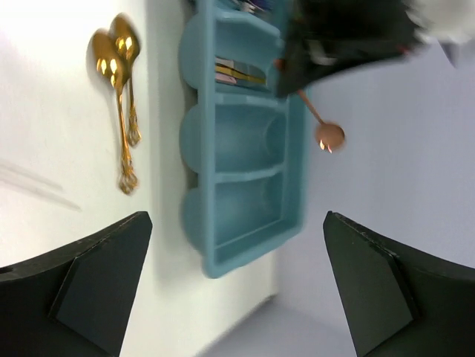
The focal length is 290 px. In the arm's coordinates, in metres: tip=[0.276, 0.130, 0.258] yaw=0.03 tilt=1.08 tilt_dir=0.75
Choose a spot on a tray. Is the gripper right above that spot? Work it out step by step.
Tray: at (206, 134)
Where the gripper would land: (31, 165)
Error right in the picture ≈ 0.166 m
Error up in the picture ≈ 0.023 m
Picture right, in the arm's axes = (cos(yaw), sin(yaw)) = (cos(0.03), sin(0.03)) = (1.000, 0.030)
Picture up, in the arm's axes = (-sin(yaw), cos(yaw)) = (-0.030, 1.000)
Move = error right · picture right + error up · picture up = 0.166 · (1.000, 0.030) + 0.023 · (-0.030, 1.000) = (0.165, 0.028) m
Goal = tip + move = (0.276, 0.130) + (0.165, 0.028) = (0.441, 0.158) m
Distance to move = √(0.165² + 0.028²) = 0.167 m
Lined up (within 0.02 m)? 0.167 ≥ 0.02, so no
